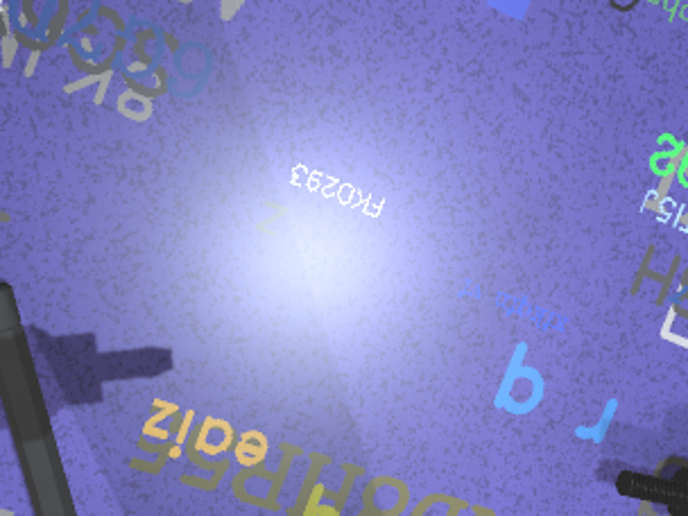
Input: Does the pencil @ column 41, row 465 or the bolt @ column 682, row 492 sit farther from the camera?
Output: the bolt
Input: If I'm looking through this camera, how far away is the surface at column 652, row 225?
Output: ~29 cm
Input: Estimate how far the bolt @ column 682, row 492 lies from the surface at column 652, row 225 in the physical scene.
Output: ~8 cm
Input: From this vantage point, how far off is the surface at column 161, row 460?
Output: ~26 cm
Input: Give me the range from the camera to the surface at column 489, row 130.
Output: ~27 cm
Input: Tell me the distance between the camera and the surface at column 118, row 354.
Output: ~25 cm
